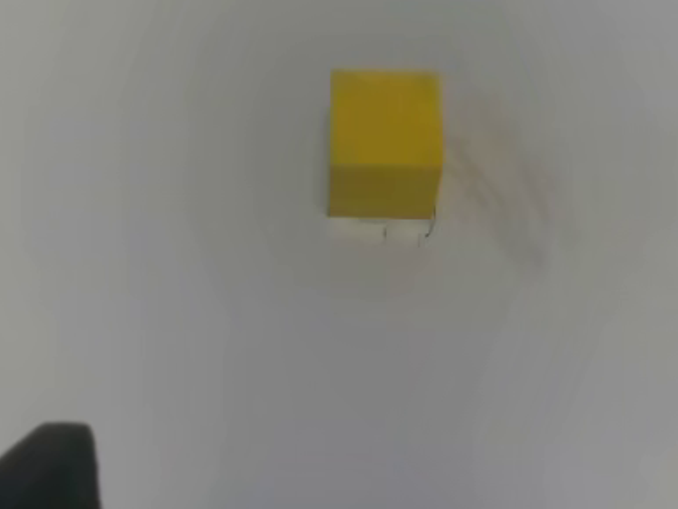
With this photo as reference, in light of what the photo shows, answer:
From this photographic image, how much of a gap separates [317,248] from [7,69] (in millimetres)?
140

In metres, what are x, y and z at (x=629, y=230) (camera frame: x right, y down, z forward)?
(0.108, -0.009, 0.391)

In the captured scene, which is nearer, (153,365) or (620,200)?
(153,365)

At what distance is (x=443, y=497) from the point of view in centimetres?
34.7

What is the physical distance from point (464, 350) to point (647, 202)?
94 millimetres

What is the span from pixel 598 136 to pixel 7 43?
0.232m

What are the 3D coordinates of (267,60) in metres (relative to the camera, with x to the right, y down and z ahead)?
(-0.028, -0.077, 0.420)

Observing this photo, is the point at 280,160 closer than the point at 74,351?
No

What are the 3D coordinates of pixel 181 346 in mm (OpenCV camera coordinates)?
(-53, 31, 367)

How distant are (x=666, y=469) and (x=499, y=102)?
15.2cm

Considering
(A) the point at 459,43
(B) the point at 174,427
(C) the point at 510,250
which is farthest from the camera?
(A) the point at 459,43

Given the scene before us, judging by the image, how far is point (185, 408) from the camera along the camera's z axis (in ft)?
1.173

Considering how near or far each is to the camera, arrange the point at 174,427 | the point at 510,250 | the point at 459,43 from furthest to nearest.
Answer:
the point at 459,43
the point at 510,250
the point at 174,427

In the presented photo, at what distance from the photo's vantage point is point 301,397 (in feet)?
1.181

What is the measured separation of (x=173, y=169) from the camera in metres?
0.397

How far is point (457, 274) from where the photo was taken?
1.251 ft

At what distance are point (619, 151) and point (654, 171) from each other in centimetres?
1.5

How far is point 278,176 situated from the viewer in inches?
15.63

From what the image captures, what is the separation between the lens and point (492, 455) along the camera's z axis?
35.3 centimetres

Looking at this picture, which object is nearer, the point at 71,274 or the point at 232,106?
the point at 71,274

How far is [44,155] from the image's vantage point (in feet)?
1.306

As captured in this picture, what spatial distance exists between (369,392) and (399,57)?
5.54 inches

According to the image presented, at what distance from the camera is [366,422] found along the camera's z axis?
35.7cm
